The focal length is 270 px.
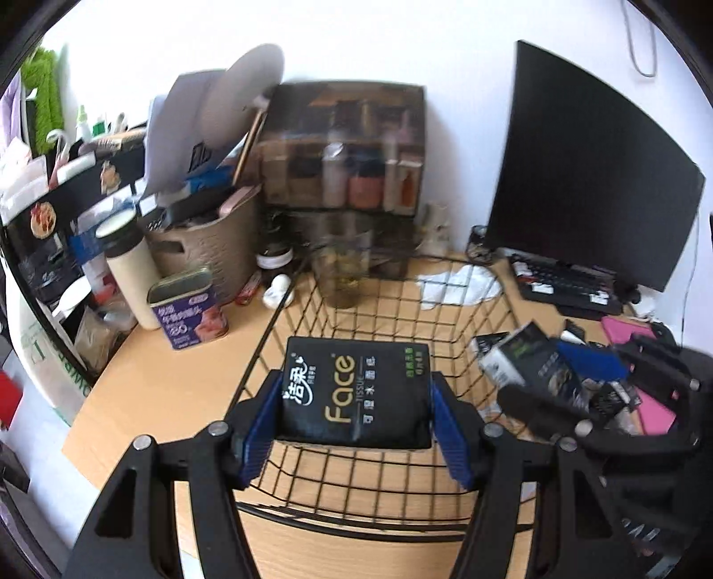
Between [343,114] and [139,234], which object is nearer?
[139,234]

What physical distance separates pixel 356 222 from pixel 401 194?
0.256 ft

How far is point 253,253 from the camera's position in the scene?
0.429 metres

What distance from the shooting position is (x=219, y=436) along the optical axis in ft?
0.222

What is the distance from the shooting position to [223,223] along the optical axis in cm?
33.0

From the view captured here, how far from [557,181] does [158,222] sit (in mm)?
592

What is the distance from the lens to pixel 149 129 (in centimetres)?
20.8

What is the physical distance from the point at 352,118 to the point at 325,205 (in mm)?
145

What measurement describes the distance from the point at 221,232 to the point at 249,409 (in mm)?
317

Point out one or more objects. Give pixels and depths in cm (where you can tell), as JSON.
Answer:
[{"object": "black Face tissue pack", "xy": [356, 391], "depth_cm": 10.1}, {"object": "glass", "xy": [343, 276]}, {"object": "monitor", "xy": [588, 177]}, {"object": "black wire basket", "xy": [401, 312]}]

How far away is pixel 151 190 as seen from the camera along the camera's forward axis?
291 millimetres

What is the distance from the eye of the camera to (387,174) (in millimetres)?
355

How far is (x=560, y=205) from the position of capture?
311 millimetres

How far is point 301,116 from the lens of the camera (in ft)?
1.115

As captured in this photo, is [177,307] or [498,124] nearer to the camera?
[177,307]

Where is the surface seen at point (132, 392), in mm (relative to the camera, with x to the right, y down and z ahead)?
(-300, 121, 269)

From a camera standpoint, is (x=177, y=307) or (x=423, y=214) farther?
(x=423, y=214)

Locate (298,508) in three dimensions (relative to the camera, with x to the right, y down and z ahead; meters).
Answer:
(-0.050, 0.189, 0.198)
